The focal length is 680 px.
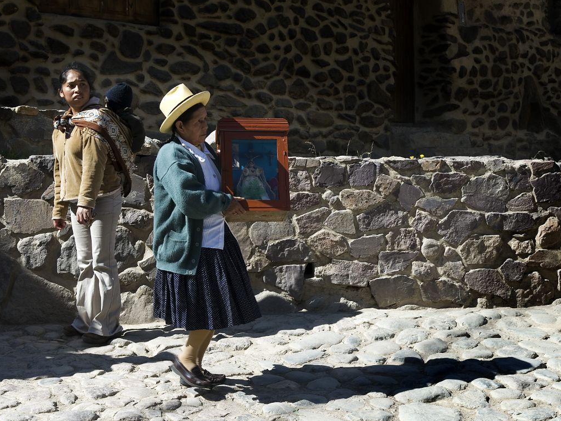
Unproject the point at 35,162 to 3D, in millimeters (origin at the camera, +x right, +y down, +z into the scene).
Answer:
(-1594, -310, 4398)

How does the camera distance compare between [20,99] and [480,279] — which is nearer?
[480,279]

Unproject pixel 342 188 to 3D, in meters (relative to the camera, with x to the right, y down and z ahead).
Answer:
(0.45, -0.16, 4.93)

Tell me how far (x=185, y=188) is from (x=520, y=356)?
2.23 meters

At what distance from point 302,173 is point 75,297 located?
5.84 feet

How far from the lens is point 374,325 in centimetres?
454

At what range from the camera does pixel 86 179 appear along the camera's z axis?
3801 millimetres

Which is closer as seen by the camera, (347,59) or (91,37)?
(91,37)

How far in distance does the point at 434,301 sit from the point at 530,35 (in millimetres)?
6696

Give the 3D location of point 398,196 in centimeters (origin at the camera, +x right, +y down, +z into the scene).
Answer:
(87, -10, 497)

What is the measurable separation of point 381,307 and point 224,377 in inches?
73.7

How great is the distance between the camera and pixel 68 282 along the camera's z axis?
4.48 metres

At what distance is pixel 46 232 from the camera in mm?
4438

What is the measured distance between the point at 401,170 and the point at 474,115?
16.2 ft

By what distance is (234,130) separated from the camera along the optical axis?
3.26 meters

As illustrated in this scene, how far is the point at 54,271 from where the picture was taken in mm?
4457

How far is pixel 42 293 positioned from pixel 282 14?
438 cm

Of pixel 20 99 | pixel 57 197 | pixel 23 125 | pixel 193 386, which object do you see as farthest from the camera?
pixel 20 99

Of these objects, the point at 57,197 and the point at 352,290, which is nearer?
the point at 57,197

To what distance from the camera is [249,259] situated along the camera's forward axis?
15.7 ft

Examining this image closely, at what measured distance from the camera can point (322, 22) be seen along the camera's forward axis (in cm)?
782

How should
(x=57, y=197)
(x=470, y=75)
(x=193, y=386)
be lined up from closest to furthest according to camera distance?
1. (x=193, y=386)
2. (x=57, y=197)
3. (x=470, y=75)

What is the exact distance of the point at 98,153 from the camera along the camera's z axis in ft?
12.7
